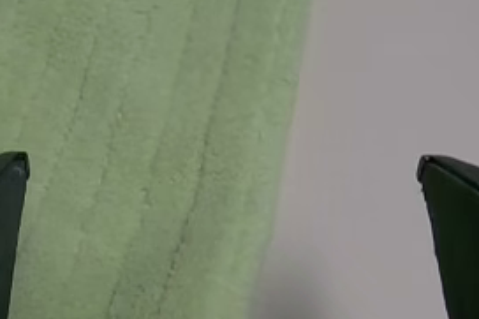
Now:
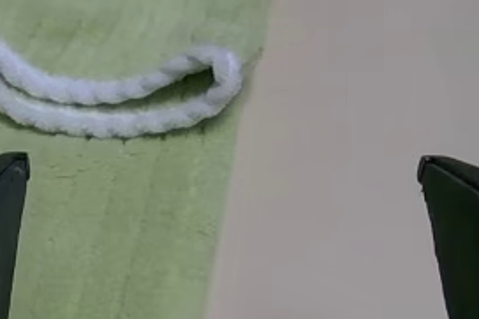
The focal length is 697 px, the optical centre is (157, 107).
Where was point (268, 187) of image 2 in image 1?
[345, 39]
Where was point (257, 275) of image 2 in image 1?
[331, 126]
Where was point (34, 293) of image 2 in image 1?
[106, 122]
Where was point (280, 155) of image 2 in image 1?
[359, 8]
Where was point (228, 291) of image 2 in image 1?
[300, 138]
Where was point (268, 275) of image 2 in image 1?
[342, 127]
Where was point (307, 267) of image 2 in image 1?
[382, 122]
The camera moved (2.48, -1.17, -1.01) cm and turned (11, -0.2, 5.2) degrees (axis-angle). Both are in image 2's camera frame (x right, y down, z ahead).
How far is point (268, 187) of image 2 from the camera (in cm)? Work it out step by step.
In image 1: (345, 39)
Lens distortion: small
Corrected for the turn = (345, 39) rotated by (-11, 0.2, -5.2) degrees = (346, 156)
Parallax in x = 346 - 268 = 78 px
Pixels from centre = 346 - 157 = 189 px
Depth = (focal length * move right - pixels from centre * move ahead) / parallax = (697 * 2.48 - 189 * (-1.01)) / 78 = (1728.56 - (-190.89)) / 78 = 1919.45 / 78 = 24.6 cm
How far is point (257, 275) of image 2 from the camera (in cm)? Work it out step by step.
In image 1: (331, 126)
Lens distortion: small
Corrected for the turn = (331, 126) rotated by (-11, 0.2, -5.2) degrees = (345, 246)
Parallax in x = 345 - 257 = 88 px
Pixels from centre = 345 - 157 = 188 px
Depth = (focal length * move right - pixels from centre * move ahead) / parallax = (697 * 2.48 - 188 * (-1.01)) / 88 = (1728.56 - (-189.88)) / 88 = 1918.44 / 88 = 21.8 cm
